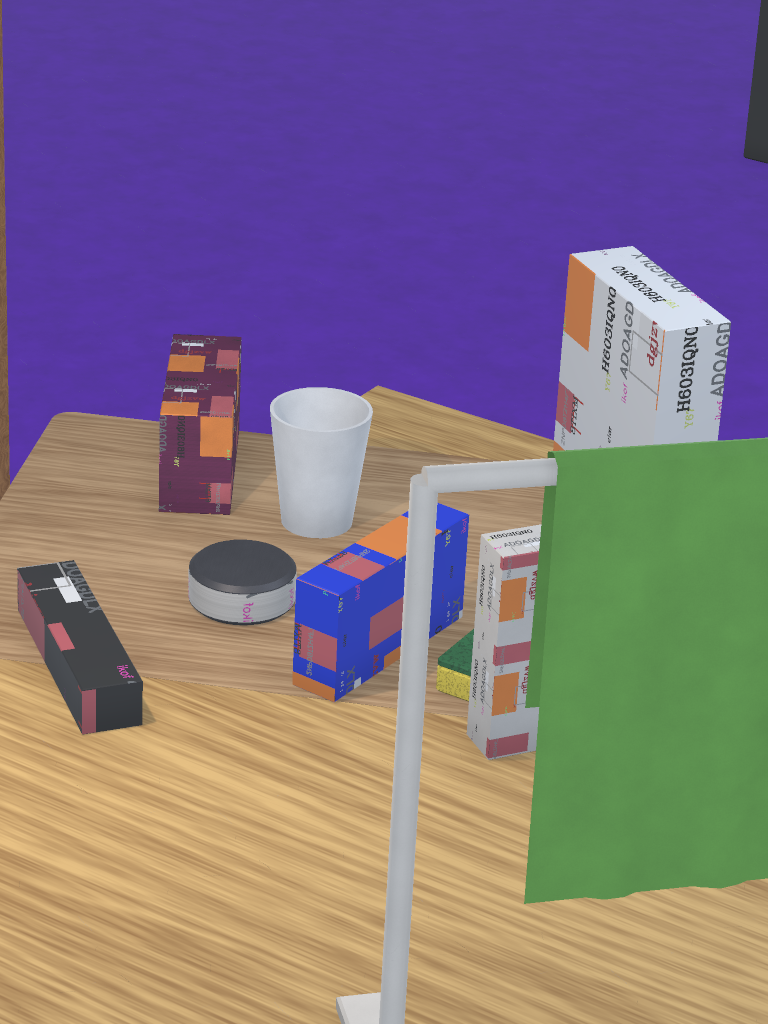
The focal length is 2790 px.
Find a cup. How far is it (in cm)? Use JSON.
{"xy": [319, 458], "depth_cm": 227.4}
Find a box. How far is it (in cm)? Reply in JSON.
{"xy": [200, 424], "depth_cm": 230.8}
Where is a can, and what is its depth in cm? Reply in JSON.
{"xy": [242, 582], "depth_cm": 217.5}
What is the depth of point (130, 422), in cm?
249.6
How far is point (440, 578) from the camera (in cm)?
216.3
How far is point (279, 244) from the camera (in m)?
5.007
